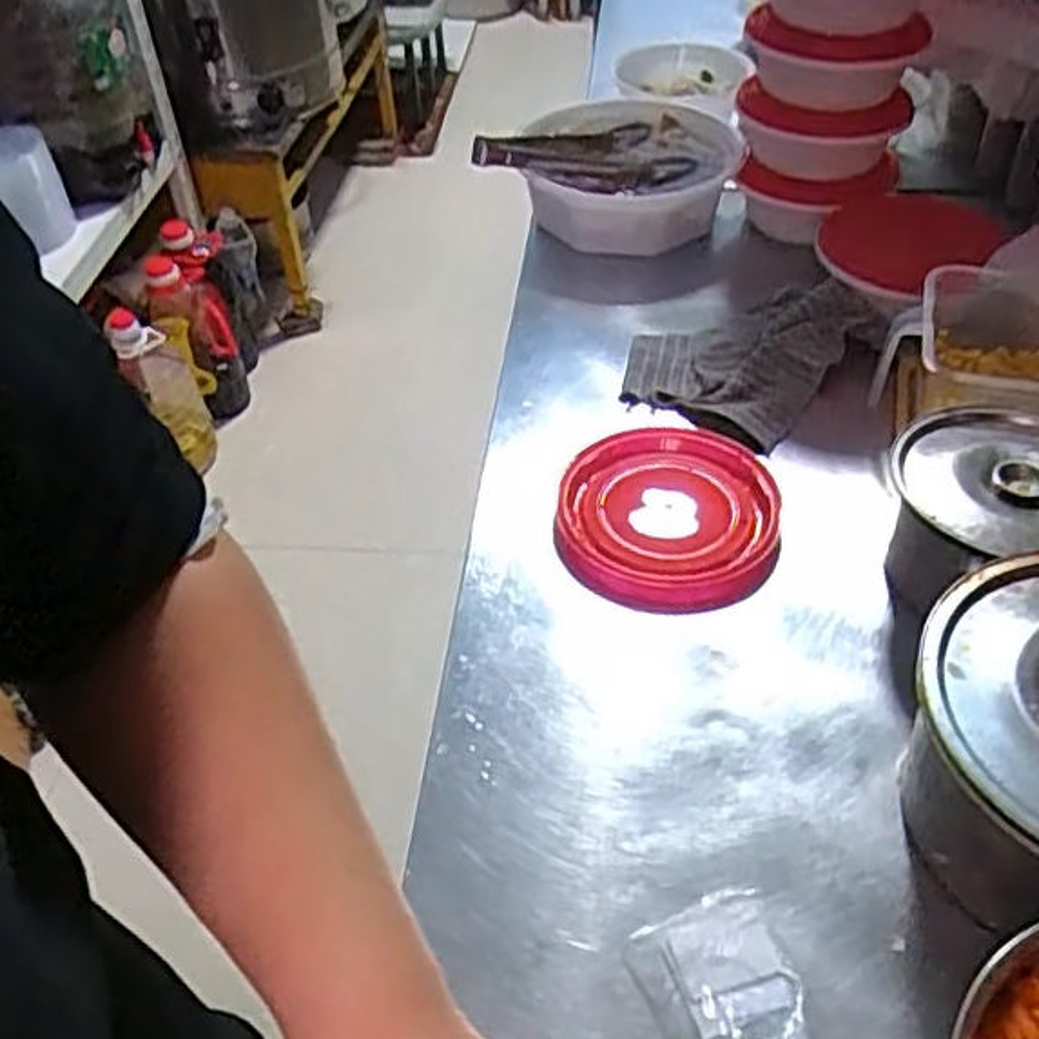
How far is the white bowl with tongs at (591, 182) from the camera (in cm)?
106.7
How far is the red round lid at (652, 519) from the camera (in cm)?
72.2
